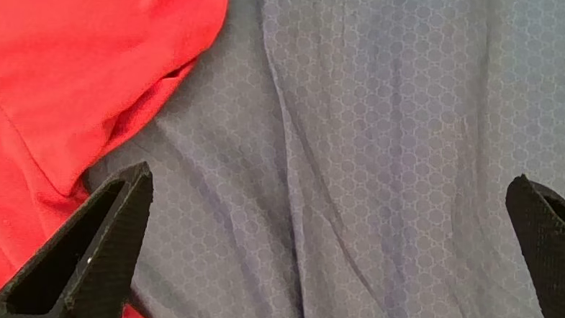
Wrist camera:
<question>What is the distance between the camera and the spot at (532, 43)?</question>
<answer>8.7 inches</answer>
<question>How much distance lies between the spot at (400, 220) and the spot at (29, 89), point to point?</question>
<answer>7.7 inches</answer>
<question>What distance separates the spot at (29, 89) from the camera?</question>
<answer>9.3 inches</answer>
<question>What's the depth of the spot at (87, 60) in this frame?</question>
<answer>9.3 inches</answer>
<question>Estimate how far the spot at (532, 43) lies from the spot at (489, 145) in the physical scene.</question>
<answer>2.1 inches</answer>
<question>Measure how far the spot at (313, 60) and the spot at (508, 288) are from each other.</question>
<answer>5.8 inches</answer>
